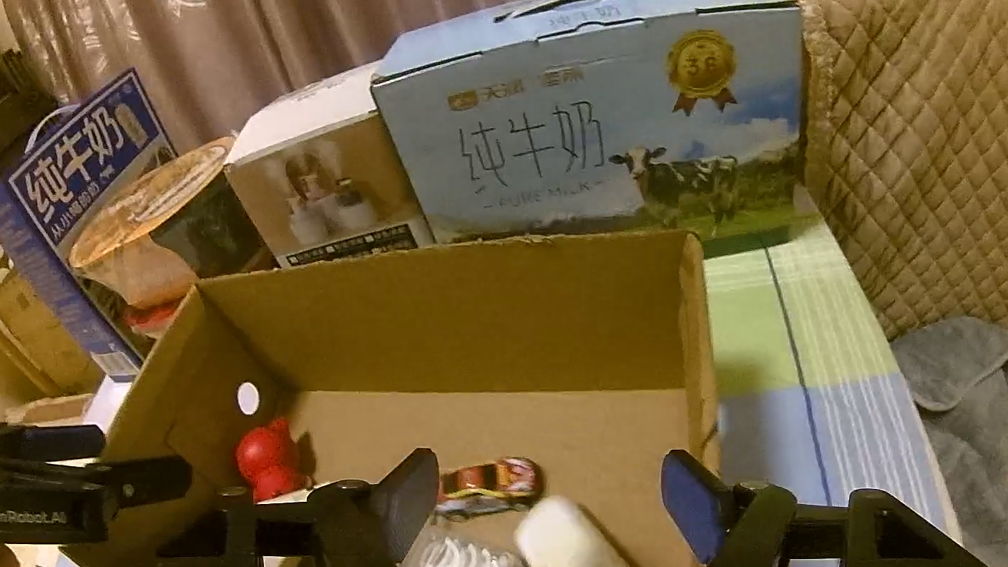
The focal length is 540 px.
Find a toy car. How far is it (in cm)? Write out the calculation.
Position in the image: (506, 484)
Endpoints: (483, 463), (490, 512)
Size in pixels = √((490 - 483)² + (512 - 463)²) = 49 px
Physical size ≈ 3.0 cm
Depth = focal length · physical size / size in pixels = 540 · 3.0 / 49 = 33.1 cm
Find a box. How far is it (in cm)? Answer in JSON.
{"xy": [644, 102], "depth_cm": 31.1}
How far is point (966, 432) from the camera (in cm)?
47.1
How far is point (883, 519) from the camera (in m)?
0.074
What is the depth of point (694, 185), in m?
0.360
